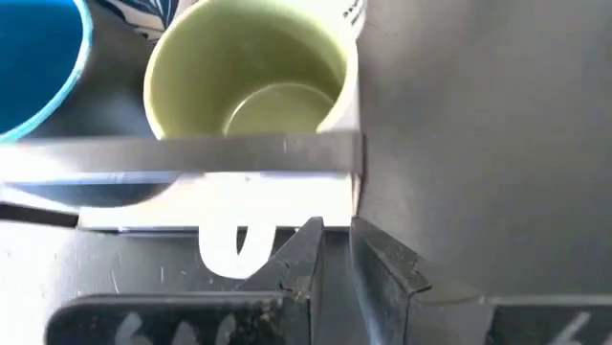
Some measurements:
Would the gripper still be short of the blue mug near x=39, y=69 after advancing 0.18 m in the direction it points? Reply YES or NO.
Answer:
NO
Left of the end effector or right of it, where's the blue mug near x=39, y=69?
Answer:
left
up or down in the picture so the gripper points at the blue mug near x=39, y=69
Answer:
up
